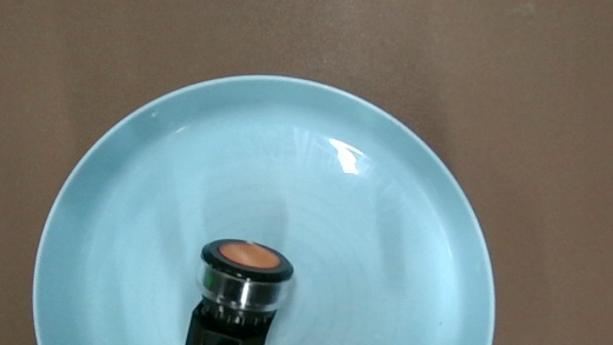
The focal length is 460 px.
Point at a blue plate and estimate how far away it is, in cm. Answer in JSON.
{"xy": [417, 245], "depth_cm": 19.5}
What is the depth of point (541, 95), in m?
0.19
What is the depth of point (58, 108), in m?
0.20
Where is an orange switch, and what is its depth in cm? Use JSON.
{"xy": [232, 333], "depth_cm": 16.8}
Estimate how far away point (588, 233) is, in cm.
19.9
